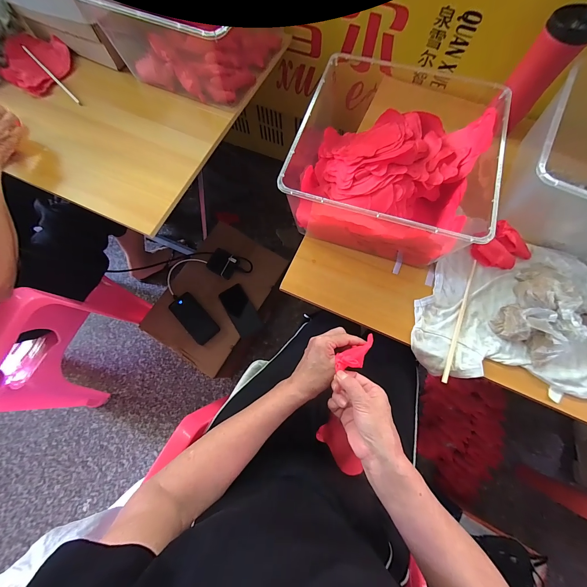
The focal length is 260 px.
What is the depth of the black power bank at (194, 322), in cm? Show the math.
Endpoints: (175, 296), (211, 339)
True size ≈ 16.4 cm
Size in the image = √((211 − 175)² + (339 − 296)²) = 56 px
Depth = focal length × true size / size in the image = 260 × 16.4 / 56 = 76.1 cm
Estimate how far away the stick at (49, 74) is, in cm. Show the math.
Endpoints: (21, 46), (81, 105)
True size ≈ 18.4 cm
Size in the image = √((81 − 21)² + (105 − 46)²) = 84 px
Depth = focal length × true size / size in the image = 260 × 18.4 / 84 = 57.0 cm
